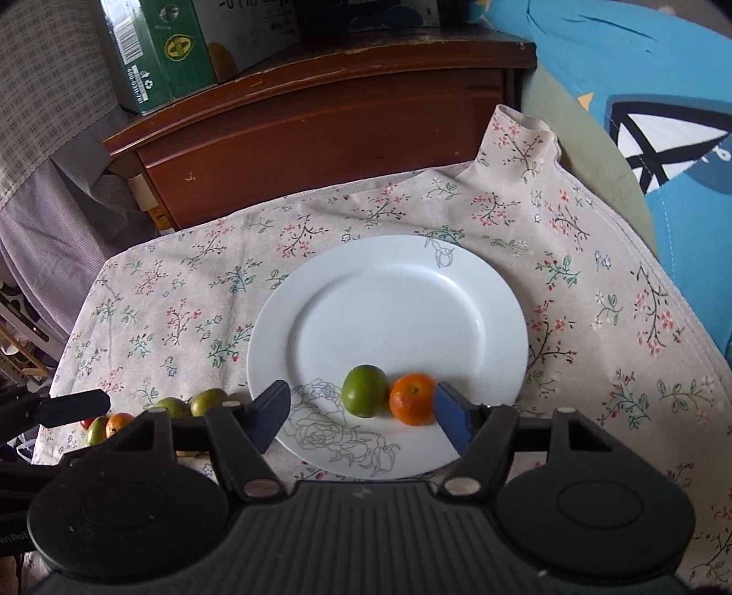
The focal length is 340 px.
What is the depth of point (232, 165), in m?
0.351
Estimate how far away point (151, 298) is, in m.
0.340
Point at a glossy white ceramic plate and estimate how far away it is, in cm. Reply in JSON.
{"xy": [402, 304], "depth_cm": 26.5}
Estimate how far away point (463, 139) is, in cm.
33.1
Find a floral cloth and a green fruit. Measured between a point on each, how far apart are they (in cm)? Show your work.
Floral cloth: pixel (618, 348), depth ≈ 18.8 cm
Green fruit: pixel (364, 393), depth ≈ 19.8 cm
Offset across the image ≈ 18.0 cm
Depth offset = 19.8 − 18.8 = 1.0 cm
Distance = √(offset across the image² + depth offset²) = √(18.0² + 1.0²) = 18.0 cm
